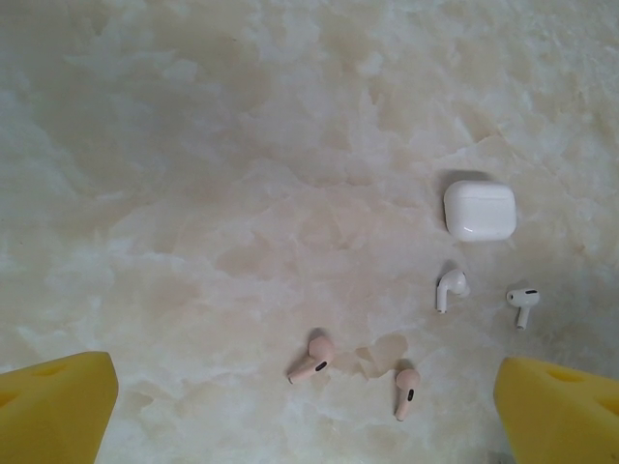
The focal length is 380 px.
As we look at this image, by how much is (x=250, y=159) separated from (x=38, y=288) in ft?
0.431

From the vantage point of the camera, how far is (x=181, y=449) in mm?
200

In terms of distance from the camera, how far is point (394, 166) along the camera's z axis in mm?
272

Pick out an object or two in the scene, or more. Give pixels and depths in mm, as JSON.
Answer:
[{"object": "white stemmed earbuds", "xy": [450, 286], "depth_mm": 266}]

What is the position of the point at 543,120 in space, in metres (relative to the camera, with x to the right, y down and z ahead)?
(0.215, -0.103, 0.336)

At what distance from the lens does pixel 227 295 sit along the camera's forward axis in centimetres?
21.9

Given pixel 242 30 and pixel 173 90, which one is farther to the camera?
pixel 242 30

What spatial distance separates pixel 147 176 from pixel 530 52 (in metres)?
0.347

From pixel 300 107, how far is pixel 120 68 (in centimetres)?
10.8

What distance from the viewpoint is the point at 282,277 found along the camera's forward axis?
23.2 cm

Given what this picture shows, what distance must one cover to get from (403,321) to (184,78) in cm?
20.9

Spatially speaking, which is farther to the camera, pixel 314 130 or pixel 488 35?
pixel 488 35

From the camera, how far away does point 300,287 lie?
0.235 meters

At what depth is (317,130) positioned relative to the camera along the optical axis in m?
0.253

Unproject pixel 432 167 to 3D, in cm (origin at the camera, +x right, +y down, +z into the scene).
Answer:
(9.7, -5.1, 28.5)

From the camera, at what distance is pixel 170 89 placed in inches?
8.70

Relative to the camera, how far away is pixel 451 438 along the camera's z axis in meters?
0.261

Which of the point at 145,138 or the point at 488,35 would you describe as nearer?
the point at 145,138
